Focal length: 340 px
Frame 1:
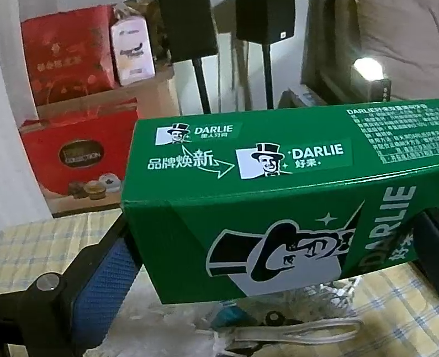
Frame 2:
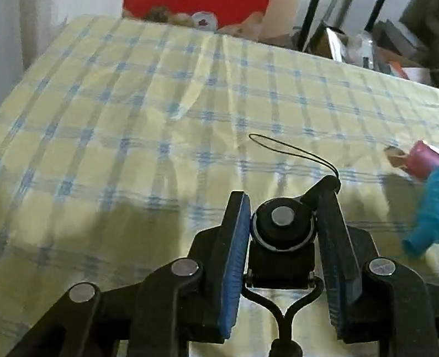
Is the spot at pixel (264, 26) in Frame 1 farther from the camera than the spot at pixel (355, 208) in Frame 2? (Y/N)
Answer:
Y
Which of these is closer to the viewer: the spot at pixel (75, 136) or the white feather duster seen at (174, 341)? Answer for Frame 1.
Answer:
The white feather duster seen at (174, 341)
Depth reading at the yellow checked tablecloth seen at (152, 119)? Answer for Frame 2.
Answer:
Approximately 0.248 m
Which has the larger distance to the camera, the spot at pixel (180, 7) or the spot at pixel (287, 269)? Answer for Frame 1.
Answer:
The spot at pixel (180, 7)
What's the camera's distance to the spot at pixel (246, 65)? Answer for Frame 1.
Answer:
Approximately 1.199 m
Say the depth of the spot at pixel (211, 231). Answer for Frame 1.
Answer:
Approximately 0.097 m
